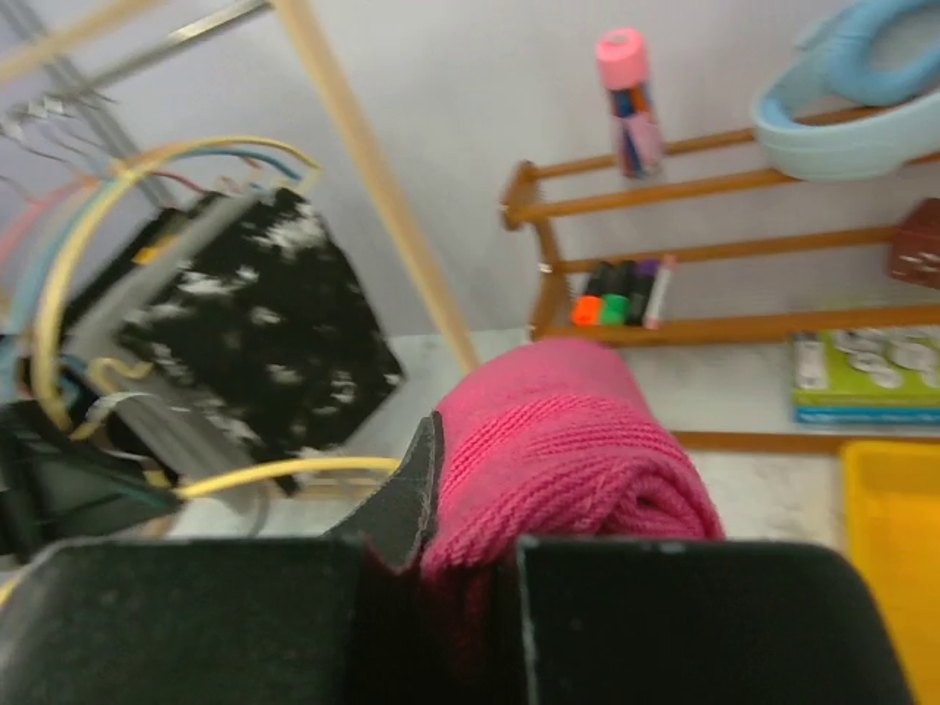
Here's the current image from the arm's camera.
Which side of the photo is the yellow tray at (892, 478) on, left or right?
right
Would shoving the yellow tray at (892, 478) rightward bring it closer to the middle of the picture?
no
